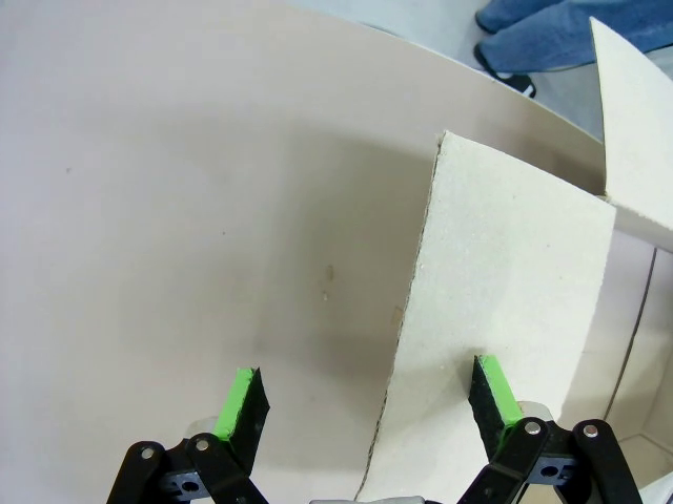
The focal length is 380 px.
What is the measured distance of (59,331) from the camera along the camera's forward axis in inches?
8.62

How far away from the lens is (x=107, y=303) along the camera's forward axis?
224 millimetres

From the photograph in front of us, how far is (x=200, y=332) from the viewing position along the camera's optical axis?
0.239 metres

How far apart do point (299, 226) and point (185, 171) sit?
81 mm

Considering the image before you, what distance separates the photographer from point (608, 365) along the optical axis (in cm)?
32.1

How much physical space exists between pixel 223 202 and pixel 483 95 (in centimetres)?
20.3

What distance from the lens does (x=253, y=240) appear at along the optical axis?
238 mm

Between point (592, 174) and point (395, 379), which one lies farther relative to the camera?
point (592, 174)

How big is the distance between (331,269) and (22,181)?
232 millimetres

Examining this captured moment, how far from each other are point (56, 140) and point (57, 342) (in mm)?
144

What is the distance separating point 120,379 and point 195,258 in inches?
4.22

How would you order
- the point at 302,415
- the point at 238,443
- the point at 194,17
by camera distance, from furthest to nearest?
the point at 302,415, the point at 194,17, the point at 238,443

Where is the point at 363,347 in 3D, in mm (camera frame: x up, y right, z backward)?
(-63, 19, -262)

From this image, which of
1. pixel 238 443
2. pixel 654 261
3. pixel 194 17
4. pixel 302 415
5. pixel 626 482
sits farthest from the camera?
pixel 654 261

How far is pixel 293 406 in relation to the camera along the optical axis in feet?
0.850

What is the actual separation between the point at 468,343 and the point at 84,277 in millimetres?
236

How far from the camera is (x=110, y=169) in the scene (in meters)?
0.213

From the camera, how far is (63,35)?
189 millimetres

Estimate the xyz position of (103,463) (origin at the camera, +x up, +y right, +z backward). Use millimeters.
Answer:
(-168, -189, -237)

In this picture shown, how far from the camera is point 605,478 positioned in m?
0.065

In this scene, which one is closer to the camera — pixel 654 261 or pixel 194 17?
pixel 194 17

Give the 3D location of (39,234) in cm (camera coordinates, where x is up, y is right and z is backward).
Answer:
(1.6, -20.6, -20.8)

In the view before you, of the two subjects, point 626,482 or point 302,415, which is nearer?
point 626,482
